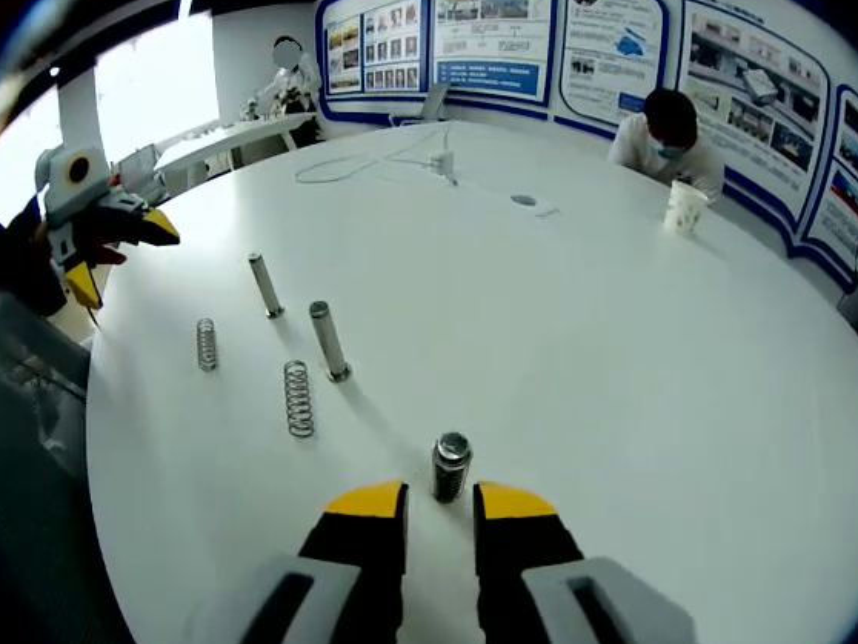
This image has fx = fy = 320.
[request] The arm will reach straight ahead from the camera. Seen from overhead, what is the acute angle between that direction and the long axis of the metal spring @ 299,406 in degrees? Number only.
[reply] 18
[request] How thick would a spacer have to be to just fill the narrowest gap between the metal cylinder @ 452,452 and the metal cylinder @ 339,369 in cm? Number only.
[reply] 9.2
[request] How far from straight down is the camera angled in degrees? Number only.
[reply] 47
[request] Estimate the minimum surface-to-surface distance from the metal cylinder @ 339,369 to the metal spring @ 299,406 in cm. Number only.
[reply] 1.3
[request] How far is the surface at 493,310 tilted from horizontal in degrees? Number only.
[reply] 0
